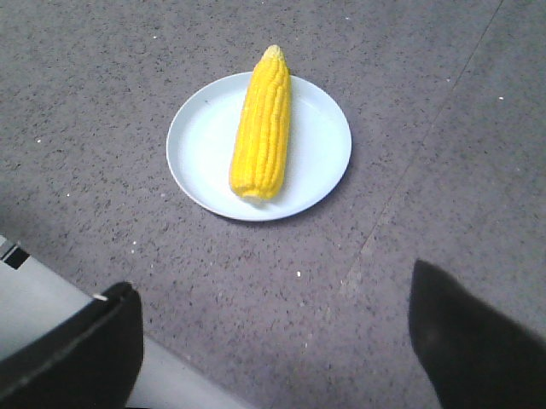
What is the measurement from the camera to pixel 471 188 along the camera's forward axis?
410mm

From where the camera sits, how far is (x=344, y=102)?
0.467 meters

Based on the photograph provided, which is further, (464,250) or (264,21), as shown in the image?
(264,21)

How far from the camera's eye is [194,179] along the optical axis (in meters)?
0.413

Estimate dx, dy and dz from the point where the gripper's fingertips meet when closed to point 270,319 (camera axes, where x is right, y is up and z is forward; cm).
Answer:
(-0.2, -7.3, 23.5)

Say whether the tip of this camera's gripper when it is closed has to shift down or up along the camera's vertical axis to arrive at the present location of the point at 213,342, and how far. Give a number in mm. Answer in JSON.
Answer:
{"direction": "down", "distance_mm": 89}

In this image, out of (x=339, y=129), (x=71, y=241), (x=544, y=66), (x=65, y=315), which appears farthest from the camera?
(x=544, y=66)

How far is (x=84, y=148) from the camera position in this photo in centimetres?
44.1

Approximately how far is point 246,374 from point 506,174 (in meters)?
0.311

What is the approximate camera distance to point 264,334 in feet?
1.133

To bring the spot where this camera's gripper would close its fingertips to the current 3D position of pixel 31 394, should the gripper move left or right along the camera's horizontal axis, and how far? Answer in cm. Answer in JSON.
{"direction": "left", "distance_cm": 4.1}

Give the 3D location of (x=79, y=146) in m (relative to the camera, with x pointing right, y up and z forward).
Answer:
(-0.199, 0.051, 0.443)

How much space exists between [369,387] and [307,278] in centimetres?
9.7

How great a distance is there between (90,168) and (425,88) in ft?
1.218

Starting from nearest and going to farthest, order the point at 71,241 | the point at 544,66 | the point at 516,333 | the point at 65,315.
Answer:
the point at 516,333
the point at 65,315
the point at 71,241
the point at 544,66

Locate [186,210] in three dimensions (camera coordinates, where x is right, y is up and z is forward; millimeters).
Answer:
(-81, -15, 404)

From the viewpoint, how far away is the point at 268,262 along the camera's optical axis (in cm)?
37.6

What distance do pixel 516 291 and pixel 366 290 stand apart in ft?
0.415

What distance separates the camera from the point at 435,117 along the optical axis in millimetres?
455

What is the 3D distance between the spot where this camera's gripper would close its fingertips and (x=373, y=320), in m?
0.257

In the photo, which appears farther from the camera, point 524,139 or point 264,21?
point 264,21

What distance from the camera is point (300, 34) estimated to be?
0.522m

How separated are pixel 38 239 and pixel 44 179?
0.067 m

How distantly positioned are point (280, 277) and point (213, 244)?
6.9 cm

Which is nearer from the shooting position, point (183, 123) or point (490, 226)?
point (490, 226)

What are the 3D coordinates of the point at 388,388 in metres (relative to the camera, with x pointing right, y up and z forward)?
(0.091, -0.149, 0.324)

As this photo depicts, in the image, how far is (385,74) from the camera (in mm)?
487
